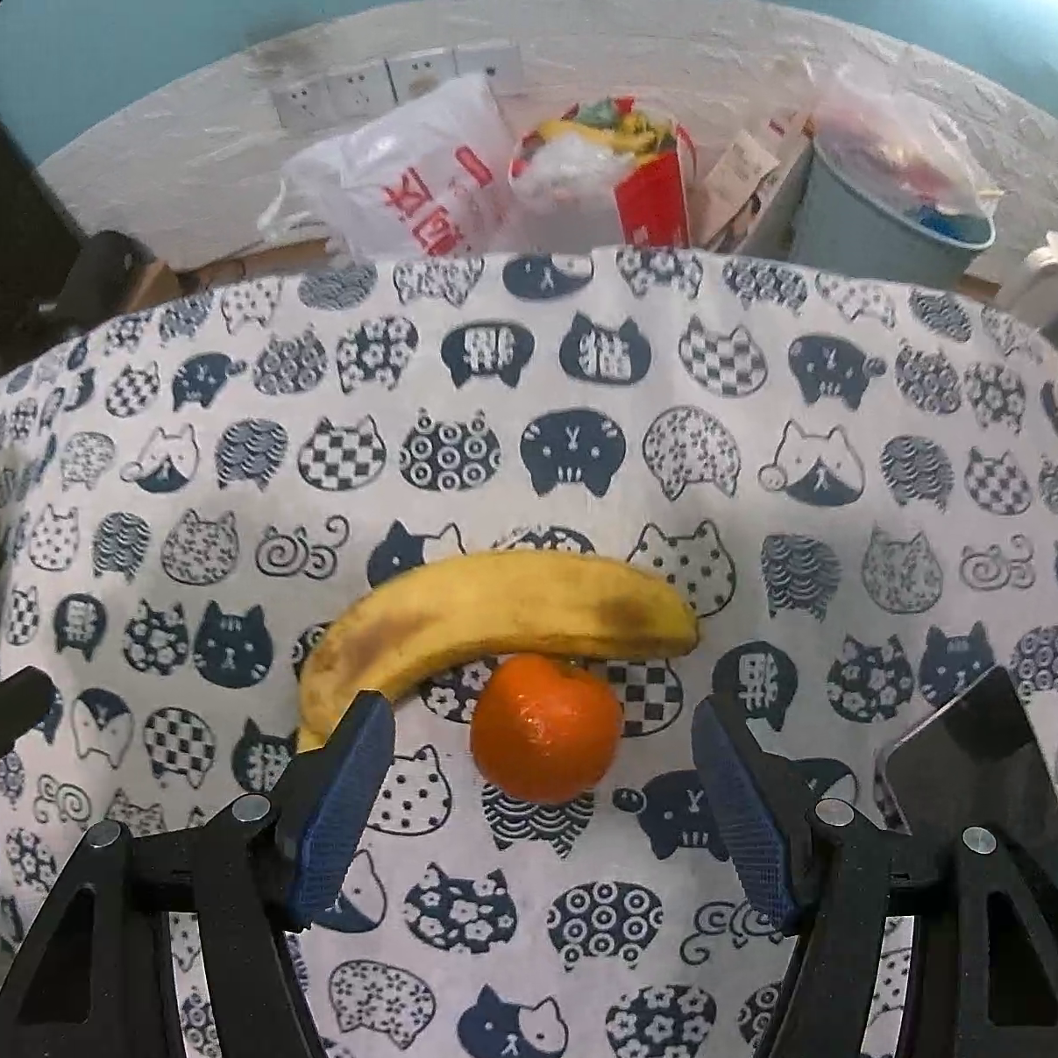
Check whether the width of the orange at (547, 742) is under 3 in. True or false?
true
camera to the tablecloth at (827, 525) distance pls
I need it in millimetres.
194 mm
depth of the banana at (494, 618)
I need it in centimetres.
16.8 cm
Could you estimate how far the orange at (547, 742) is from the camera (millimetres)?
149 mm
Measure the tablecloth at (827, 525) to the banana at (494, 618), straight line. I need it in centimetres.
13.5 cm
